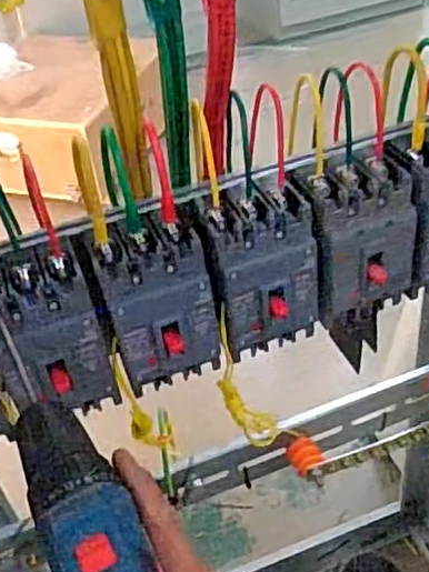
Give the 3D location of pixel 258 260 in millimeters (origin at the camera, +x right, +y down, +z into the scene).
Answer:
(32, -18, 506)

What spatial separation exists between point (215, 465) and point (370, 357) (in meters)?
0.74

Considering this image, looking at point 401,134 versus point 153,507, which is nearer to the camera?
point 153,507

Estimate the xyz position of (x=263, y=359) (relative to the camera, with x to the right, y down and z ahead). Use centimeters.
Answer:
(11.3, 16.8, 157.3)

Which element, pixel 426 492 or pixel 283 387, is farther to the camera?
pixel 283 387

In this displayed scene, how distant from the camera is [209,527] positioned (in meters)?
1.33

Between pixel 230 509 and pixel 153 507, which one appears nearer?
pixel 153 507

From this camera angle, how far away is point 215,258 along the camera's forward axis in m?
0.50

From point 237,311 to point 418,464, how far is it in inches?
32.64

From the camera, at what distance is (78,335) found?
0.48 metres

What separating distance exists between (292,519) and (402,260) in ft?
2.98

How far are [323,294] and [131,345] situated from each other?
15.5cm

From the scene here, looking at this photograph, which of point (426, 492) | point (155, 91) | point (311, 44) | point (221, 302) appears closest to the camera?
point (221, 302)

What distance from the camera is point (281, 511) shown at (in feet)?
4.36

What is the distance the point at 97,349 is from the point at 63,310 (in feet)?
0.13

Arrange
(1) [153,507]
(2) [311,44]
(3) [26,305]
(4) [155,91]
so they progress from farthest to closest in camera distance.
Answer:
(2) [311,44]
(4) [155,91]
(3) [26,305]
(1) [153,507]

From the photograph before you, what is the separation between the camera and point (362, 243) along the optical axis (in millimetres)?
524

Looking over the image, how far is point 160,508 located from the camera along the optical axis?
0.36 meters

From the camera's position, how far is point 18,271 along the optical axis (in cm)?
47.8

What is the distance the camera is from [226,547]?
4.320 feet

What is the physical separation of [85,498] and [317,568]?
40.40 inches

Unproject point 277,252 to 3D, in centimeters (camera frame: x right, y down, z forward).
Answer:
(4.6, -2.4, 50.8)

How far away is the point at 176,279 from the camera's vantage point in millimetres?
491
